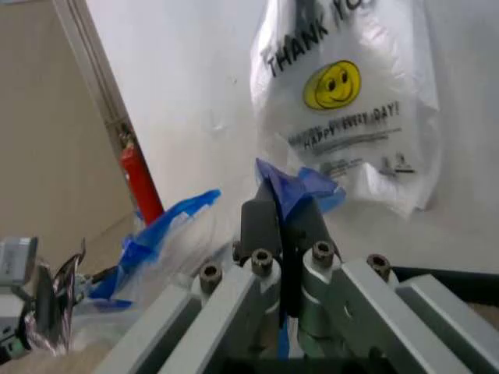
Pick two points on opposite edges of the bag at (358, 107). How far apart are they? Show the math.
True size ≈ 32.8 cm
Edge pixels: (253, 107), (437, 107)
Size in the image = 437 − 253 = 184 px
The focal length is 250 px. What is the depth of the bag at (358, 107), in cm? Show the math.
Depth = focal length × true size / size in the image = 250 × 32.8 / 184 = 44.6 cm
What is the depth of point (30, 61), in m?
1.765
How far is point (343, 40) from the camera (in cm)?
41.2
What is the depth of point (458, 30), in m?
0.367
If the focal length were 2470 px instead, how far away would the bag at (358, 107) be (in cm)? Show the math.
Depth = focal length × true size / size in the image = 2470 × 32.8 / 184 = 440.3 cm
